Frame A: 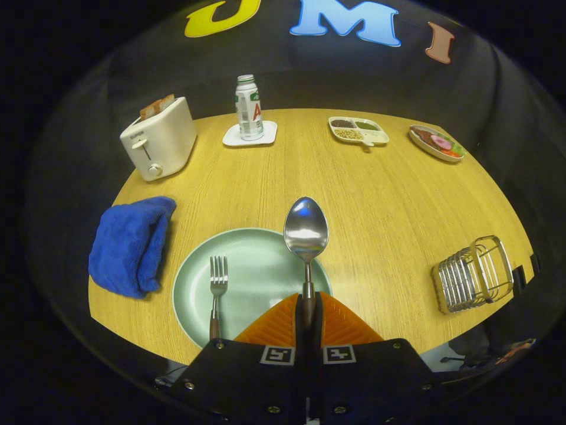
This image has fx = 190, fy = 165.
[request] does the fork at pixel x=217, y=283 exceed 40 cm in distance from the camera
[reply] no
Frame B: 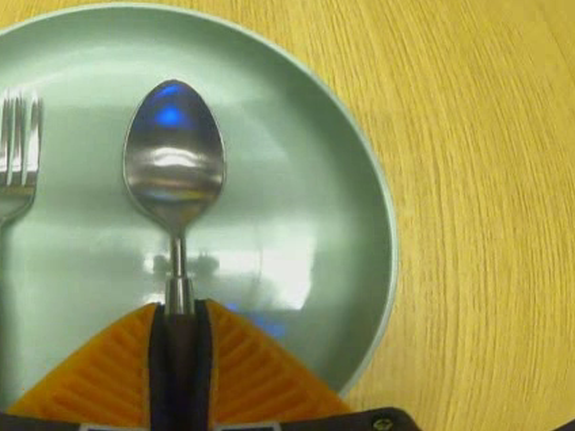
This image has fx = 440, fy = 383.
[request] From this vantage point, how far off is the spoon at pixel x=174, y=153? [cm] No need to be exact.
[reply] 15 cm
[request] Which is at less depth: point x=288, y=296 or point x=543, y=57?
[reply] point x=288, y=296
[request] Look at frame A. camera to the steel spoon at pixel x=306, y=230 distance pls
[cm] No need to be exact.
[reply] 16 cm
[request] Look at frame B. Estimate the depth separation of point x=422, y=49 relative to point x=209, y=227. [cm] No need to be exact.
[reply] 5 cm
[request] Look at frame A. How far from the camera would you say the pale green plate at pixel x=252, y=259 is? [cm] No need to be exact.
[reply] 25 cm
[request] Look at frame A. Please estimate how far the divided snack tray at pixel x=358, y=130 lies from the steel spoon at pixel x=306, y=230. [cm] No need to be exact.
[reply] 45 cm
